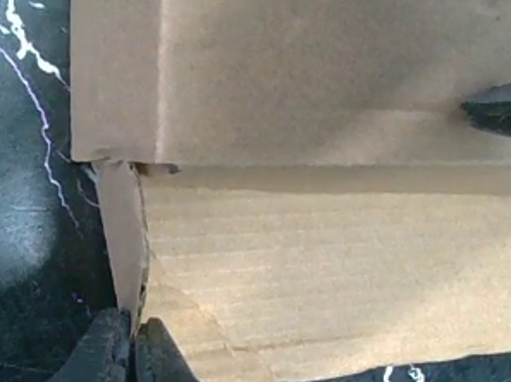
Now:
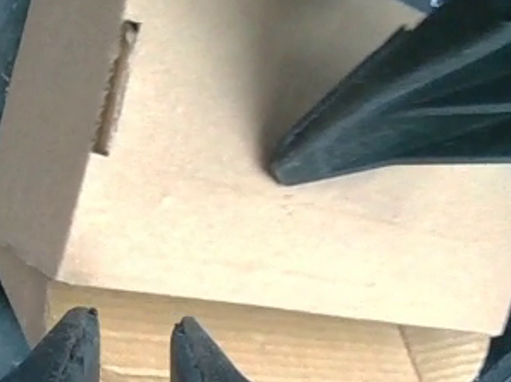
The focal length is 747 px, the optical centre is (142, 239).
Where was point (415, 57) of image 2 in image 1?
moved
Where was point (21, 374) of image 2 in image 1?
on the gripper
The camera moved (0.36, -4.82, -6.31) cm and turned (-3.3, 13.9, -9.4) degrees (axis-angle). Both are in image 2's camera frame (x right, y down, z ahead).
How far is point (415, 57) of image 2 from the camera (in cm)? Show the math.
Match in image 1: it moved, so can't triangulate
Depth ≈ 15.0 cm
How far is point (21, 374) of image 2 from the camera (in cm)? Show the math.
Match in image 1: it moves with the camera, so can't triangulate
Depth ≈ 10.7 cm
